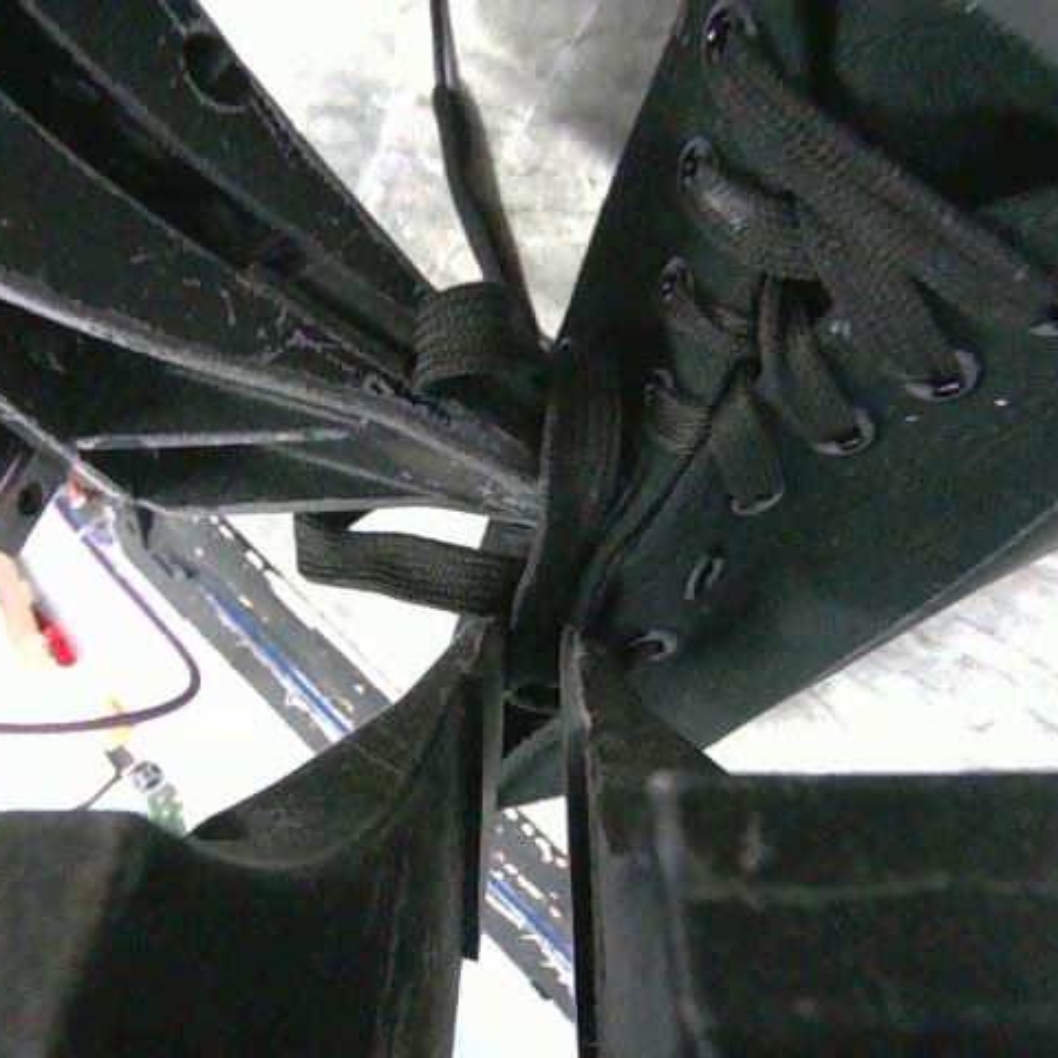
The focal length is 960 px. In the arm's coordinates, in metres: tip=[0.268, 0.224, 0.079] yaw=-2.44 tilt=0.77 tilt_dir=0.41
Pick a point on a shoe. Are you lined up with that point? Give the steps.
Shoe: at (1010, 236)
Spot straight below the gripper: (533, 644)
Offset right in the picture ~ 0.045 m
Offset up in the picture ~ 0.070 m
Picture right, in the arm's axes = (cos(yaw), sin(yaw)) = (cos(-2.44), sin(-2.44)) = (-0.764, -0.645)
Picture up, in the arm's axes = (-sin(yaw), cos(yaw)) = (0.645, -0.764)
Move = offset right * picture right + offset up * picture up = 0.045 * (-0.764, -0.645) + 0.070 * (0.645, -0.764) = (0.011, -0.083) m
Goal = tip + move = (0.268, 0.224) + (0.011, -0.083) = (0.279, 0.141) m
Distance to move = sqrt(0.011**2 + (-0.083)**2) = 0.084 m
Lined up (within 0.02 m)? 0.084 >= 0.02, so no
